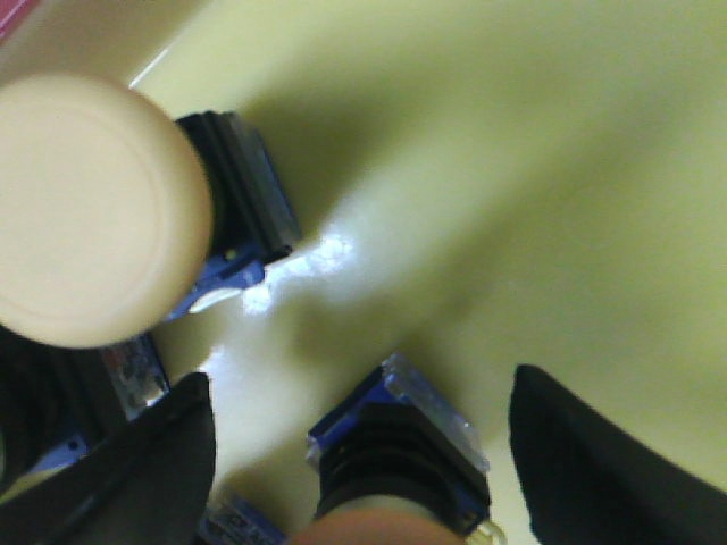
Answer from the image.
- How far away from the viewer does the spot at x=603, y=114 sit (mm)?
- approximately 142 millimeters
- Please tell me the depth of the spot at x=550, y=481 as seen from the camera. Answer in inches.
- approximately 3.8 inches
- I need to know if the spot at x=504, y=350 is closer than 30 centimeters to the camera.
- yes
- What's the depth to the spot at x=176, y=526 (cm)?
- approximately 9.4 centimeters
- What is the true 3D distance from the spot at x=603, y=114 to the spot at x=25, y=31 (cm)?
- approximately 13.7 centimeters
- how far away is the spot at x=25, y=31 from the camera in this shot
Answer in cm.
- approximately 12.4 centimeters
